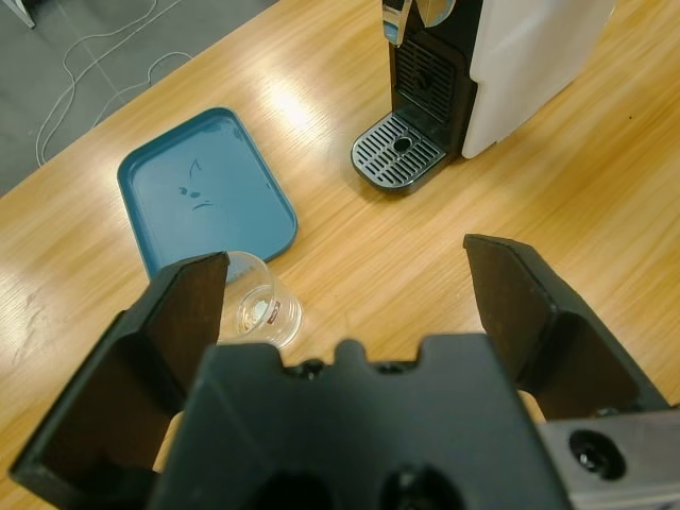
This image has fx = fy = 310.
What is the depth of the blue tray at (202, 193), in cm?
35.8
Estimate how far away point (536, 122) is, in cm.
34.3
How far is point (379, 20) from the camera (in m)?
0.436
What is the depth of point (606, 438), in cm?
4.8
